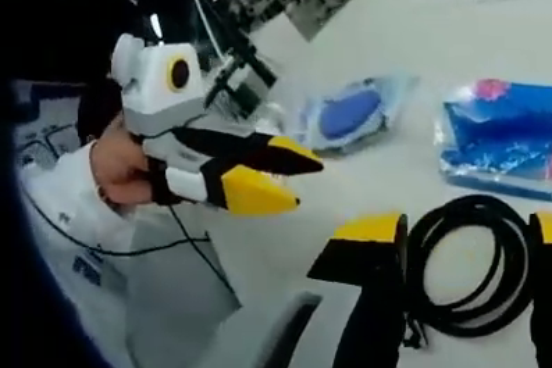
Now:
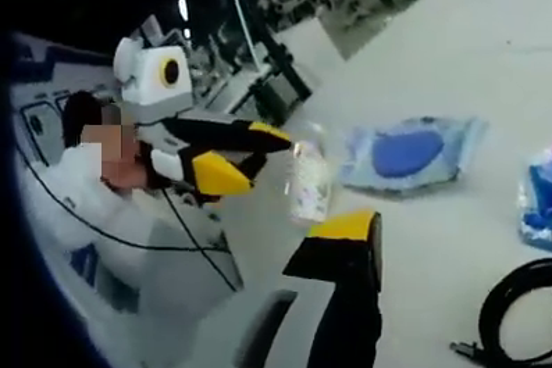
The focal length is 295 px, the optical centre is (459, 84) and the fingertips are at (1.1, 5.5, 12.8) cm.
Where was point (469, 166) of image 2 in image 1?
[398, 115]
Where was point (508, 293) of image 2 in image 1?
[429, 233]
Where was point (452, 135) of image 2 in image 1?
[386, 90]
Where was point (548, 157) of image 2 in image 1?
[468, 95]
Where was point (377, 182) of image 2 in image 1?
[322, 144]
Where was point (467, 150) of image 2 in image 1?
[397, 101]
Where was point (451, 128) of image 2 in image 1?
[385, 84]
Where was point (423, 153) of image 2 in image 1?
[362, 111]
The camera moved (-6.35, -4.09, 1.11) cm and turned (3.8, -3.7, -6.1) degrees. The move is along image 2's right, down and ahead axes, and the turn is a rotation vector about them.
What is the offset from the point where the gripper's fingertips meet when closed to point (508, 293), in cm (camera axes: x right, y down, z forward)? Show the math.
Match in image 1: (429, 233)
Lens distortion: too large to triangulate
Depth by eye ≈ 19.0 cm
Right of the camera ≈ 3.9 cm
Down from the camera ≈ 16.9 cm
Offset = (right, down, depth) - fingertips = (3.9, 16.9, 19.0) - (1.1, 5.5, 12.8) = (2.8, 11.4, 6.2) cm
Between the fingers? no
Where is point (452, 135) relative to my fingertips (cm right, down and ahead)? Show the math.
Match in image 1: (386, 90)
Lens distortion: small
Without the rotation = (386, 90) rotated by (-3.8, 3.7, 6.1) degrees = (404, 103)
Parallax in x = 404 - 452 = -48 px
Pixels from centre = 404 - 459 = -55 px
Depth = (focal length × move right - pixels from centre × move ahead) / parallax = (295 × (-6.35) - (-55) × 1.11) / (-48) = (-1873.25 - (-61.05)) / (-48) = -1812.2 / (-48) = 37.8 cm
Right of the camera ≈ -0.9 cm
Down from the camera ≈ 6.7 cm
Offset = (right, down, depth) - fingertips = (-0.9, 6.7, 37.8) - (1.1, 5.5, 12.8) = (-2.0, 1.2, 25.0) cm
Between the fingers? no
